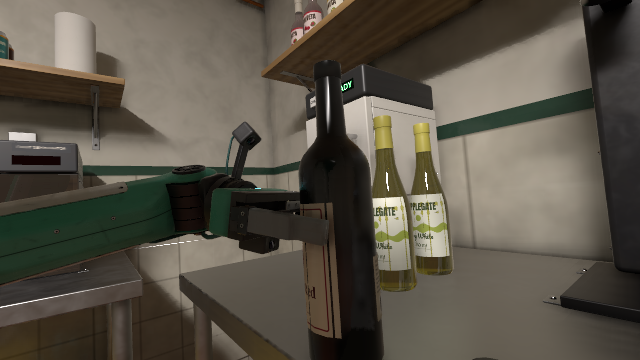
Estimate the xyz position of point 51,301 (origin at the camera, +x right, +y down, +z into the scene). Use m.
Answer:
(-0.526, 0.238, 0.565)

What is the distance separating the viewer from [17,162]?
714 mm

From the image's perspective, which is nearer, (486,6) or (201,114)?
(486,6)

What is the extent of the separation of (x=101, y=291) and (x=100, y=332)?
2.269 ft

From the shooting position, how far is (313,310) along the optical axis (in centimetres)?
26.5

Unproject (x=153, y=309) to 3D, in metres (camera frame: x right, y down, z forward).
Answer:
(-0.693, 0.539, 1.201)

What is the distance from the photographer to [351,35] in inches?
33.50

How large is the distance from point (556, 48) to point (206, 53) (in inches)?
54.63

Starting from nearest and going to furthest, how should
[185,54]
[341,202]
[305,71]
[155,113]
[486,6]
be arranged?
[341,202] < [486,6] < [305,71] < [155,113] < [185,54]

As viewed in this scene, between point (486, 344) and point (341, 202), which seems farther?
point (486, 344)

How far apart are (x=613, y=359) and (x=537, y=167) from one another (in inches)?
19.33

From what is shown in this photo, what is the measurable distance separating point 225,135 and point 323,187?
4.285 ft

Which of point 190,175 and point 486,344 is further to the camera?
point 190,175

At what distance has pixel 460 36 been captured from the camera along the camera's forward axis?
0.777 metres

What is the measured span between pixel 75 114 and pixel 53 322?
757mm

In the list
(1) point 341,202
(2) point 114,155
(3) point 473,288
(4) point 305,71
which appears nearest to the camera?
(1) point 341,202

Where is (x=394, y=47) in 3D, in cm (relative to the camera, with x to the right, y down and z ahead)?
(24.2, -43.1, 93.8)

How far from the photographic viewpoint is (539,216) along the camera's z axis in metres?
0.644

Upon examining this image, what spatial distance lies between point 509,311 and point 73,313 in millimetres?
1365

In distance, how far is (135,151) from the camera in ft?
3.974

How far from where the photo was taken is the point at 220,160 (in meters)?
1.427

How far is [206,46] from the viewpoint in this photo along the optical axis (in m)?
1.434

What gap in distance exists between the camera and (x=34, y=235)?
0.862 ft
